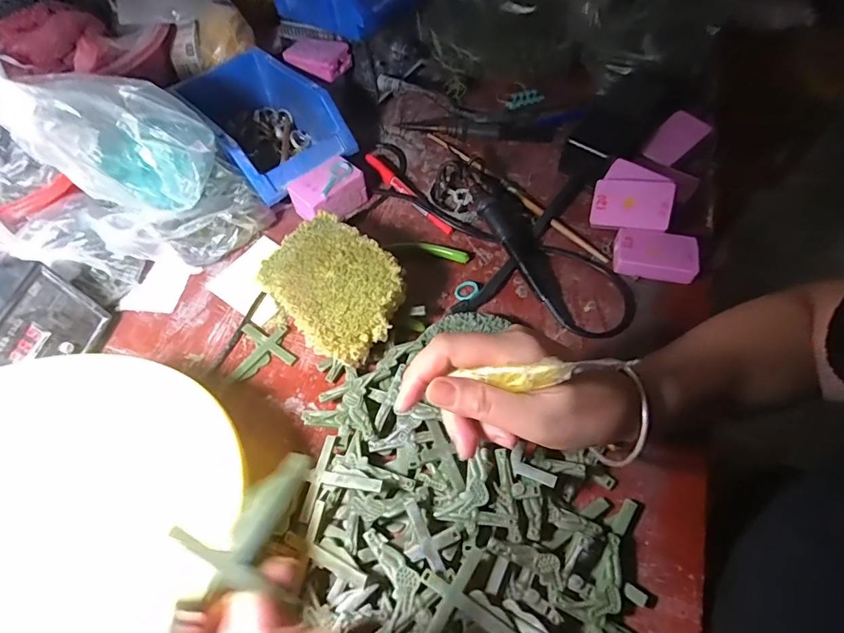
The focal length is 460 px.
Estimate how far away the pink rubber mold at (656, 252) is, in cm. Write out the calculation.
Edges: (613, 248), (700, 261)
True size ~ 8.2 cm
Apparent size = sqrt((700 - 613)**2 + (261 - 248)**2) = 88 px
Depth = focal length * true size / apparent size = 460 * 8.2 / 88 = 42.9 cm
